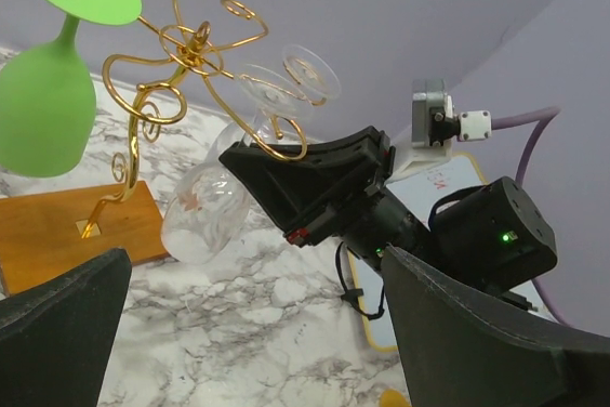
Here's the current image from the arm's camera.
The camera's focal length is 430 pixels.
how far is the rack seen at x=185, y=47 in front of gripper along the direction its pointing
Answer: 9.2 inches
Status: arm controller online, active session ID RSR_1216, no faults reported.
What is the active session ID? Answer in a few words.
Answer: RSR_1216
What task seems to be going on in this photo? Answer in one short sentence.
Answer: A robot arm seems to be hanging a wine glass on a rack or taking it off.
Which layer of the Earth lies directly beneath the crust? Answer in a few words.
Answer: The mantle
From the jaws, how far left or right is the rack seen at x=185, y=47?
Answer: 2.6 inches left
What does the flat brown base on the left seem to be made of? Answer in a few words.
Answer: Wood
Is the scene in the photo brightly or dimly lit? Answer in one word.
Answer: Brightly
